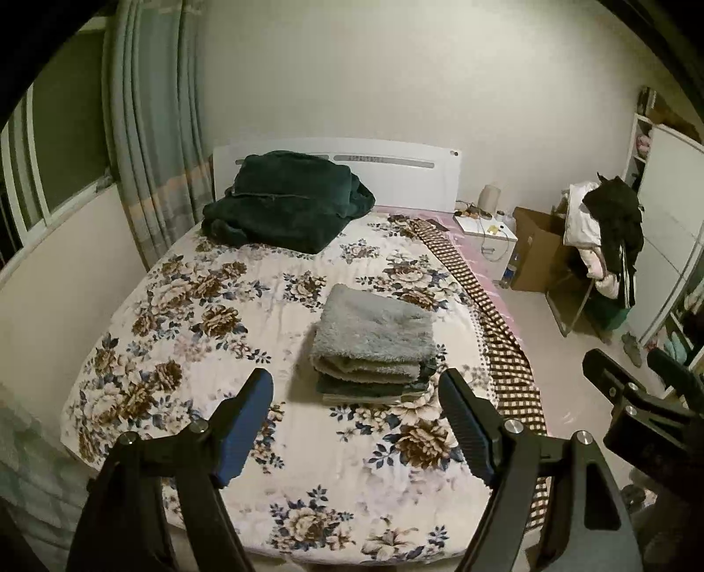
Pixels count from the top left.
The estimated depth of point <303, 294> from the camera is 109.6 cm.
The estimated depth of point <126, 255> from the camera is 117.1 cm.
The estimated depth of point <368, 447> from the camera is 64.2 cm.
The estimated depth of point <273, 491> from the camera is 53.1 cm.
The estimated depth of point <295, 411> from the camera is 70.7 cm.
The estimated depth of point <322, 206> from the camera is 147.3 cm.
